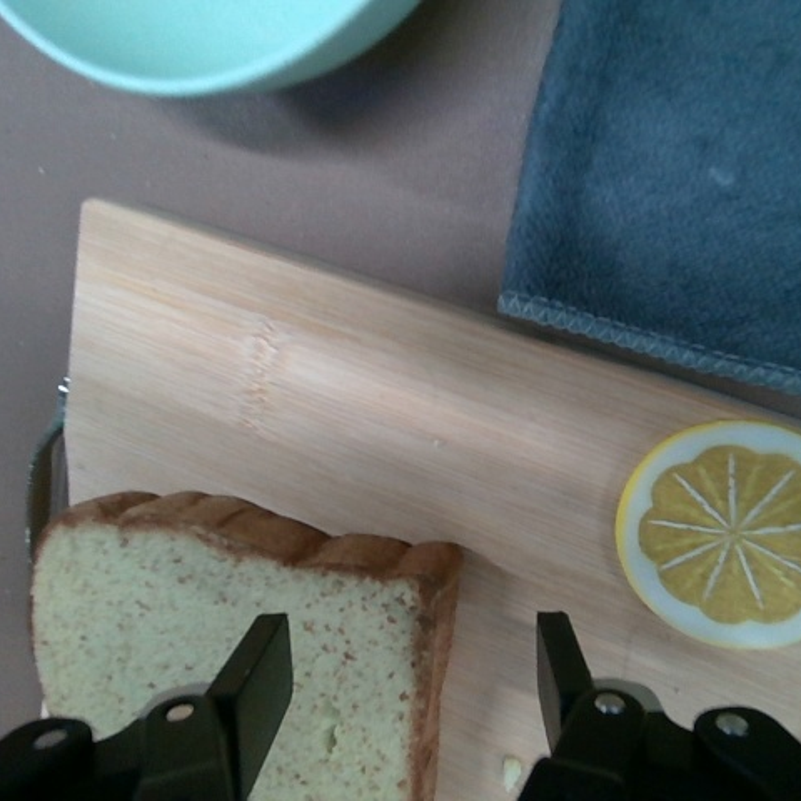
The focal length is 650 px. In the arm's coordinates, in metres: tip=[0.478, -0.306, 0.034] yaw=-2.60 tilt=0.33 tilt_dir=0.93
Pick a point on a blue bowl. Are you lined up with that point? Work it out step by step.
Blue bowl: pixel (172, 49)
Spot straight below the gripper: (423, 622)
Offset right in the image ≈ -0.056 m
Offset up in the image ≈ 0.142 m
Image right, in the arm's axes = (cos(yaw), sin(yaw)) = (cos(-2.60), sin(-2.60)) = (-0.857, -0.516)
Image up, in the arm's axes = (-sin(yaw), cos(yaw)) = (0.516, -0.857)
Move = offset right · image right + offset up · image up = -0.056 · (-0.857, -0.516) + 0.142 · (0.516, -0.857) = (0.121, -0.093) m
Goal = tip + move = (0.478, -0.306) + (0.121, -0.093) = (0.599, -0.399) m
Length of the move = √(0.121² + (-0.093)²) = 0.153 m
Lined up (within 0.02 m)? 0.153 ≥ 0.02, so no
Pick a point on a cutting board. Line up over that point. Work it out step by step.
Cutting board: pixel (291, 384)
Spot straight below the gripper: (423, 622)
Offset right in the image ≈ -0.045 m
Offset up in the image ≈ 0.059 m
Image right, in the arm's axes = (cos(yaw), sin(yaw)) = (cos(-2.60), sin(-2.60)) = (-0.857, -0.516)
Image up, in the arm's axes = (-sin(yaw), cos(yaw)) = (0.516, -0.857)
Move = offset right · image right + offset up · image up = -0.045 · (-0.857, -0.516) + 0.059 · (0.516, -0.857) = (0.069, -0.027) m
Goal = tip + move = (0.478, -0.306) + (0.069, -0.027) = (0.547, -0.333) m
Length of the move = √(0.069² + (-0.027)²) = 0.074 m
Lined up to begin with (within 0.02 m)? 0.074 ≥ 0.02, so no
